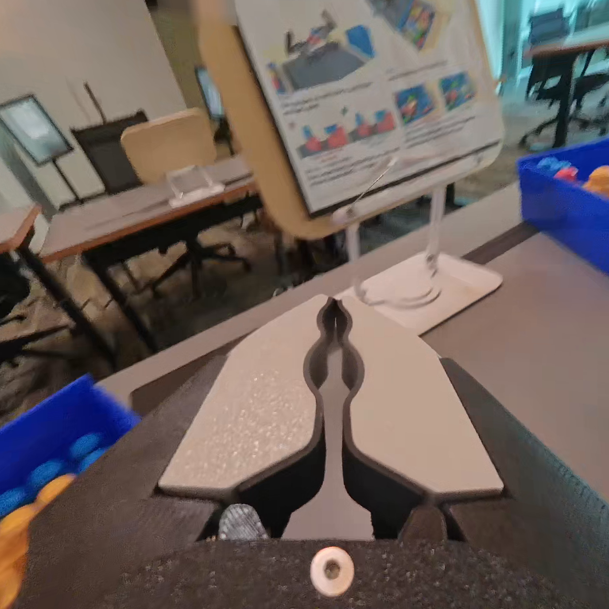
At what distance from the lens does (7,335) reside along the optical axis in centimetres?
259.8

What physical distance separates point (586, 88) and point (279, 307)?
12.147 ft

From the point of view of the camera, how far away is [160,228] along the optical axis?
5.353ft

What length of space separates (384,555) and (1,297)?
1.824 meters

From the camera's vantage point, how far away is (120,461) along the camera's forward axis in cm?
6.9

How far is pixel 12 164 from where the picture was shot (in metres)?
4.682

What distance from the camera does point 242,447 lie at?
0.070m

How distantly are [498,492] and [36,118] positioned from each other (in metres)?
2.825

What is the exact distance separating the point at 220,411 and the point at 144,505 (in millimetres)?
23

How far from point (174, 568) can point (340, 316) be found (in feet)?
0.260

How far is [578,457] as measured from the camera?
0.266 metres

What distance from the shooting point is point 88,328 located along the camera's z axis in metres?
1.881

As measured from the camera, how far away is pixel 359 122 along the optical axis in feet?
1.307

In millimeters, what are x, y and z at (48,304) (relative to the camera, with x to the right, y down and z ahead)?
(-1929, 17, 2952)

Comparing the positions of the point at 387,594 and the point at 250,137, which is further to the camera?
the point at 250,137

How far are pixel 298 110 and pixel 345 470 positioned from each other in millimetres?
382

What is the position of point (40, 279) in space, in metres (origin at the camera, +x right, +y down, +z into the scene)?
(-1.133, -0.098, 1.689)

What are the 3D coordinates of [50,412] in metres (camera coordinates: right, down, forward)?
(-0.240, 0.106, 0.362)

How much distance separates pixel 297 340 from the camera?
0.101 metres
